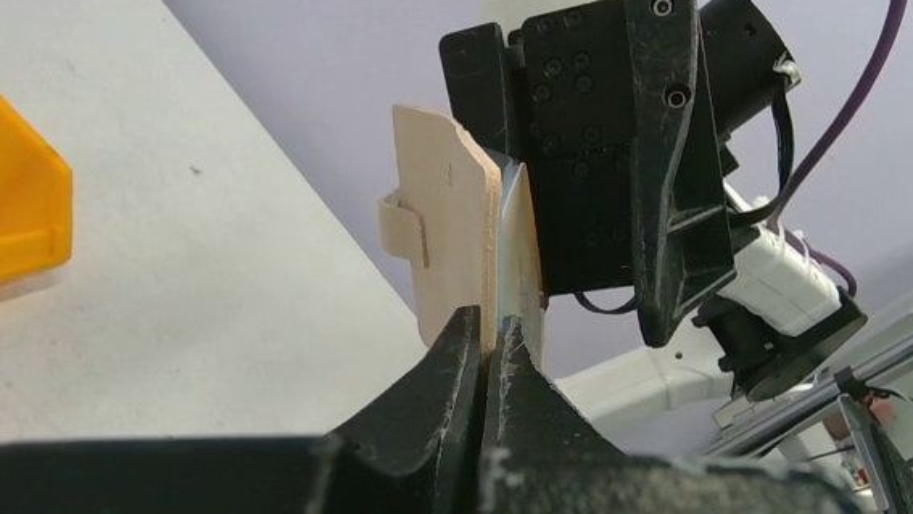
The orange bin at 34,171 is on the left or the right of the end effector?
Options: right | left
left
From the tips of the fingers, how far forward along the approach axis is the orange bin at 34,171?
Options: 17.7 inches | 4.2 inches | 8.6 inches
8.6 inches
